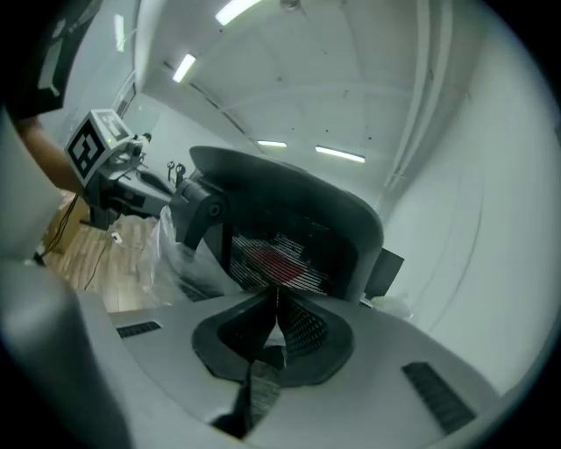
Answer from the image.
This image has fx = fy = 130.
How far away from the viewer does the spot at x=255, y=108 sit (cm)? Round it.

I'd say 297 cm.

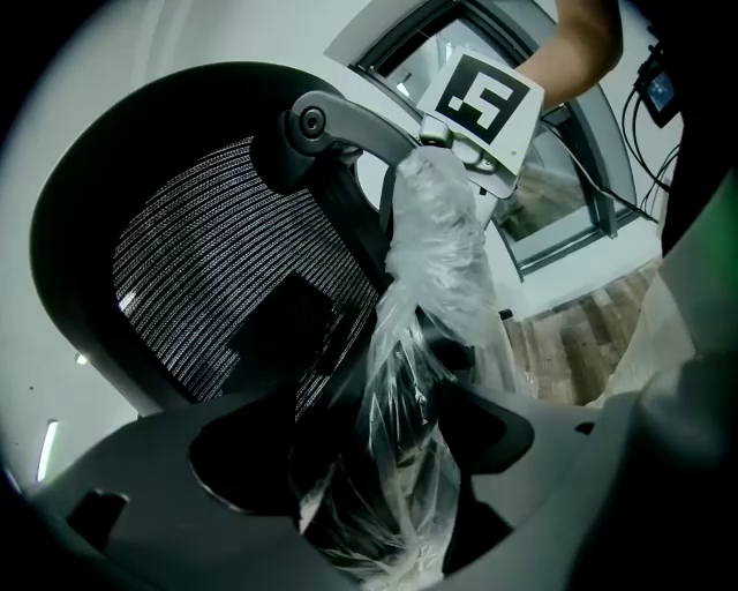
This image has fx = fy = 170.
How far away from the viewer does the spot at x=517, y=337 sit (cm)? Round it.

I'd say 91 cm.

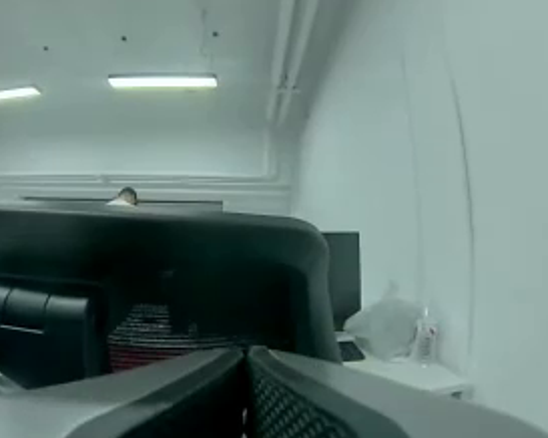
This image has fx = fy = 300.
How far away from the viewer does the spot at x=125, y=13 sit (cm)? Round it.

I'd say 248 cm.

